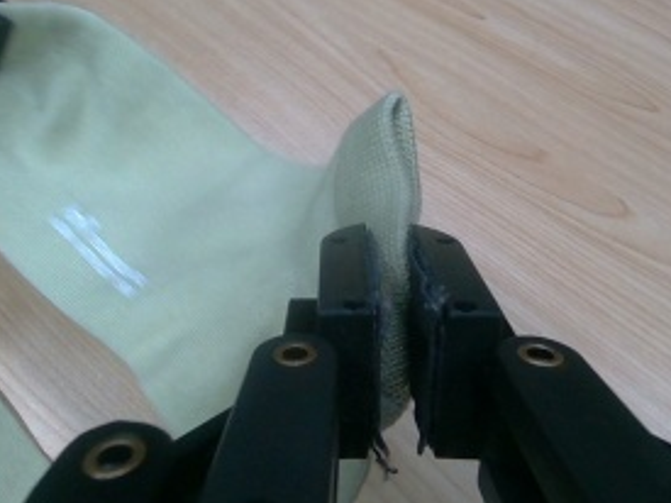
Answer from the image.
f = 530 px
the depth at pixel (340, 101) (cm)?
Depth: 25.3 cm.

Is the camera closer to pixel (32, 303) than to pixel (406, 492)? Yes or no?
no

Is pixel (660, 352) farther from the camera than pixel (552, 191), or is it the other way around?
That's pixel (552, 191).

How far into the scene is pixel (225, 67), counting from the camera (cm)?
It's about 26.3 cm away.

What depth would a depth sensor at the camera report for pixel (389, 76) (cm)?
Roughly 26.1 cm from the viewpoint.

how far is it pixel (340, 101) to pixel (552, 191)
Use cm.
10.5 cm or so.

